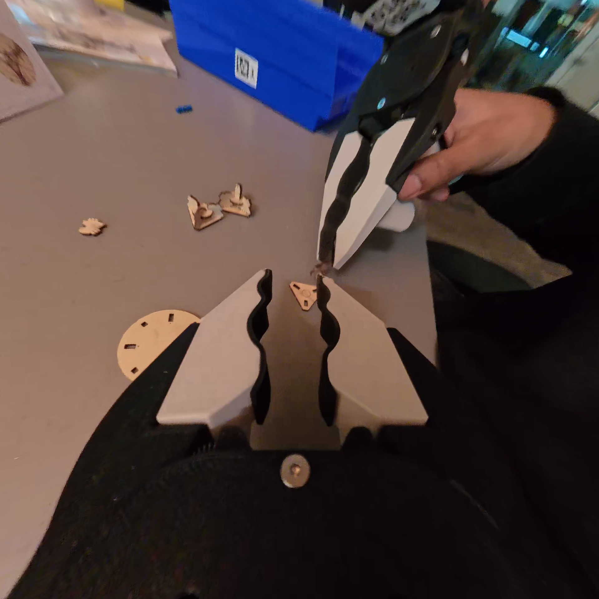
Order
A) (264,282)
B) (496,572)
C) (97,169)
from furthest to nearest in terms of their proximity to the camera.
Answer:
(97,169), (264,282), (496,572)

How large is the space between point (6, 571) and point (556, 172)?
0.387 meters

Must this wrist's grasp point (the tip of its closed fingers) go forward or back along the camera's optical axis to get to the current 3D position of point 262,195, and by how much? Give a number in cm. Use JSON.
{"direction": "forward", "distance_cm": 12.2}

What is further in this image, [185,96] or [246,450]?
[185,96]

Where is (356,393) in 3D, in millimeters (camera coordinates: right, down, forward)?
(16, 26, 70)

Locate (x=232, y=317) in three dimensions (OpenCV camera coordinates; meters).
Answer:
(-0.026, 0.007, 0.097)

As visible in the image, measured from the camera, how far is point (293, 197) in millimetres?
290

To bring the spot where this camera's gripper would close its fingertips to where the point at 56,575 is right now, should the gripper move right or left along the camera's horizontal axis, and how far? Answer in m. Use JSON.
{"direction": "left", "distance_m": 0.039}

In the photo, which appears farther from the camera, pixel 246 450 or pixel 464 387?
pixel 464 387

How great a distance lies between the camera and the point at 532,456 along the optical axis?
14.0 centimetres

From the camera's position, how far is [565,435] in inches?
5.45

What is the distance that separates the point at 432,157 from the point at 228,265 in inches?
6.80

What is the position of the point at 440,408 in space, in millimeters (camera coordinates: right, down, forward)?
(37, 29, 66)

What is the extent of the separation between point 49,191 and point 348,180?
24.0 cm

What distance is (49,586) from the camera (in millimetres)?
40

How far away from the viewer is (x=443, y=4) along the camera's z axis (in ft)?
0.482

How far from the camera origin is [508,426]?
0.157 metres

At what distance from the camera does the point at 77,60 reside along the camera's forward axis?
319 millimetres

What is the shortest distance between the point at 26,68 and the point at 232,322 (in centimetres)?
36.1

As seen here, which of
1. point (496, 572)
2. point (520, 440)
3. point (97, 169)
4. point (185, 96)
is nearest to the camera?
point (496, 572)

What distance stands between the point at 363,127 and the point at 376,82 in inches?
1.19

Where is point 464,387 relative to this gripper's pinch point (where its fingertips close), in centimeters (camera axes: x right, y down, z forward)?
(12.6, 8.2, 3.9)

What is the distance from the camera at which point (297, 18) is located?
18.19 inches

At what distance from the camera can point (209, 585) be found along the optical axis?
37 mm

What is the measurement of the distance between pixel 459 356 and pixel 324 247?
0.480ft

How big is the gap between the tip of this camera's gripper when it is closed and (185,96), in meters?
0.367

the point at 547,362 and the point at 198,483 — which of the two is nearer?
the point at 198,483
